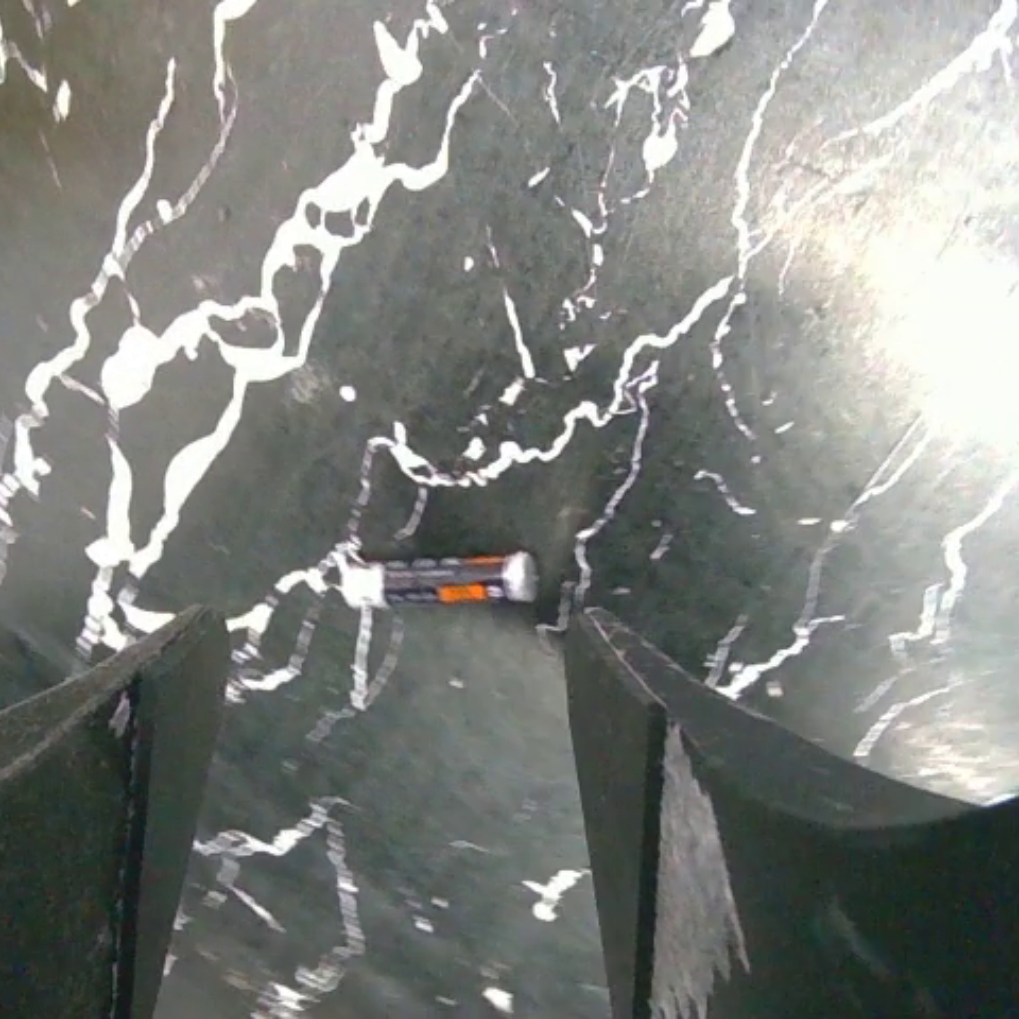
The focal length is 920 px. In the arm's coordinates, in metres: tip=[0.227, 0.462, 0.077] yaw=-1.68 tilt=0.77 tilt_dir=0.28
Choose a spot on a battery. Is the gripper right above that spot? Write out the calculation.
Battery: pixel (485, 578)
Spot straight below the gripper: (480, 563)
Gap right in the picture ≈ 0.001 m
Gap up in the picture ≈ -0.004 m
Picture right, in the arm's axes = (cos(yaw), sin(yaw)) = (cos(-1.68), sin(-1.68)) = (-0.109, -0.994)
Picture up, in the arm's axes = (-sin(yaw), cos(yaw)) = (0.994, -0.109)
Move = gap right × picture right + gap up × picture up = 0.001 × (-0.109, -0.994) + (-0.004) × (0.994, -0.109) = (-0.004, -0.001) m
Goal = tip + move = (0.227, 0.462) + (-0.004, -0.001) = (0.223, 0.461) m
Length of the move = √((-0.004)² + (-0.001)²) = 0.004 m
Lined up (within 0.02 m)? 0.004 < 0.02, so yes
